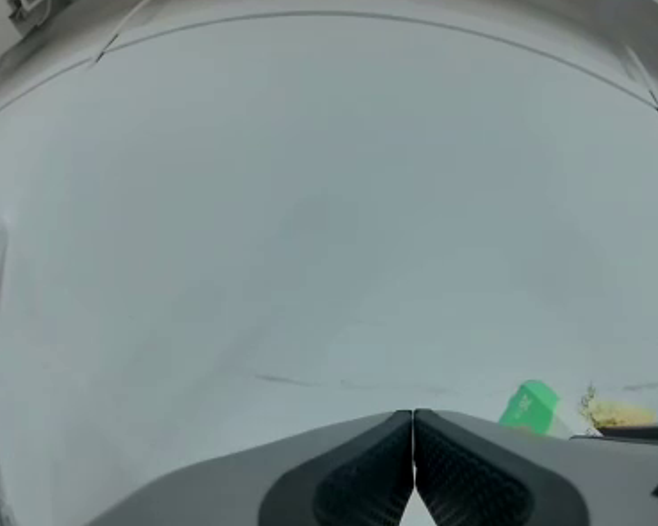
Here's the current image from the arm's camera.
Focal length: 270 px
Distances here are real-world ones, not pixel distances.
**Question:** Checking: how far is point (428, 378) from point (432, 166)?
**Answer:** 40.0 centimetres

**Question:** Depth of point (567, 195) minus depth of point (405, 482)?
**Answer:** 34.7 centimetres

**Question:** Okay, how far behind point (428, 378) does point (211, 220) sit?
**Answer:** 14.9 centimetres

